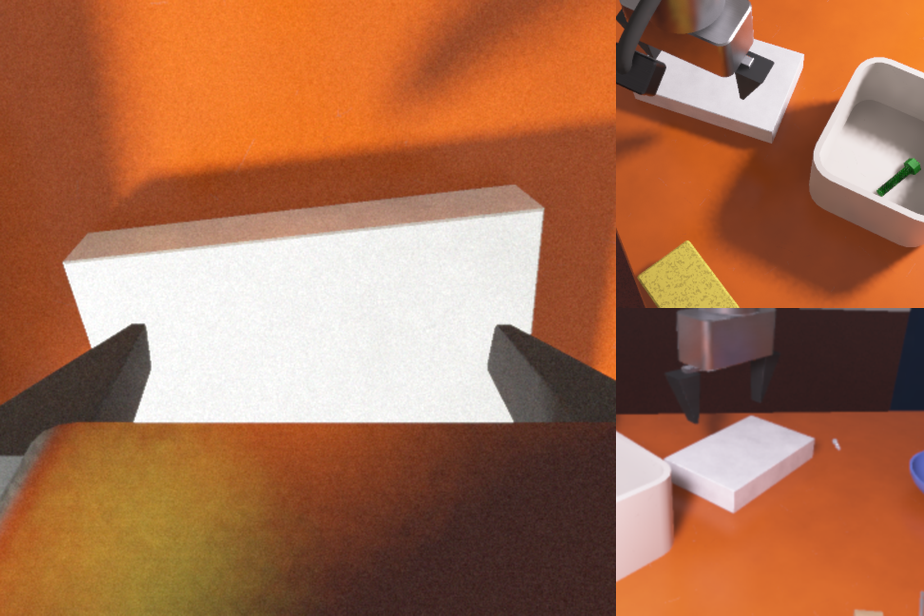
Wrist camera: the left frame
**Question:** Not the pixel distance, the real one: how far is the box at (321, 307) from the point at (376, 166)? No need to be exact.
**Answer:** 58 mm

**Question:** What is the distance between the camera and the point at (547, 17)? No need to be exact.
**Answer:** 191 mm

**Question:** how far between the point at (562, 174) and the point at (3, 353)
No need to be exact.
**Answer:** 247 mm

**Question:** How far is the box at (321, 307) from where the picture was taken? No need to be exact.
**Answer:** 207 mm

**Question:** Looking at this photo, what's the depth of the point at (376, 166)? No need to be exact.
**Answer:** 213 mm

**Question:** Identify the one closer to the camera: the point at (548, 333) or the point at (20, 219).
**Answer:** the point at (20, 219)

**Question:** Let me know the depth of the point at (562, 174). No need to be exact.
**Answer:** 216 mm

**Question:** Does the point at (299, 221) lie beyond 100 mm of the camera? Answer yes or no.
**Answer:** yes

